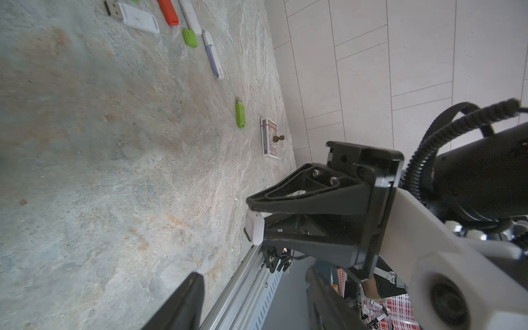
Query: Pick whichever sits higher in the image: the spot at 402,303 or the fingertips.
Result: the fingertips
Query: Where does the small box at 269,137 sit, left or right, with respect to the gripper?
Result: right
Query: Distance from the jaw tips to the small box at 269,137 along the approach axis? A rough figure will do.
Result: 0.37 metres
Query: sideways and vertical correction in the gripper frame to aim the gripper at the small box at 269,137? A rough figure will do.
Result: right 0.03 metres, down 0.04 metres
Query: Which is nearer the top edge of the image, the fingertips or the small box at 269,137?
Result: the small box at 269,137
